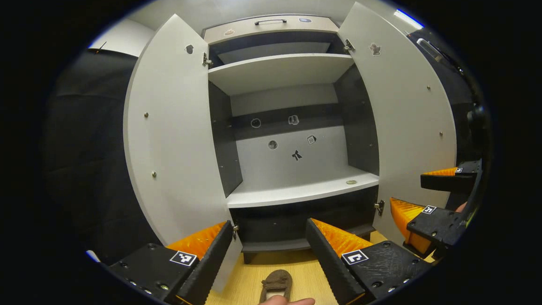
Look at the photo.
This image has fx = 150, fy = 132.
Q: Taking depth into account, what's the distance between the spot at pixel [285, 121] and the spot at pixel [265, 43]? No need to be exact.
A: 423 millimetres
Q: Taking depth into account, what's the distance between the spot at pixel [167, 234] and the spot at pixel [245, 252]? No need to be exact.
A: 372 millimetres
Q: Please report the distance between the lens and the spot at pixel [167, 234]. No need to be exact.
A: 160 millimetres
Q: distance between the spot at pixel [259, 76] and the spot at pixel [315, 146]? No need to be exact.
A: 419 millimetres
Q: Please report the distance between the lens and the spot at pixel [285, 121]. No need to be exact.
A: 662 millimetres
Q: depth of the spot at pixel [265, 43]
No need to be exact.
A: 482 millimetres
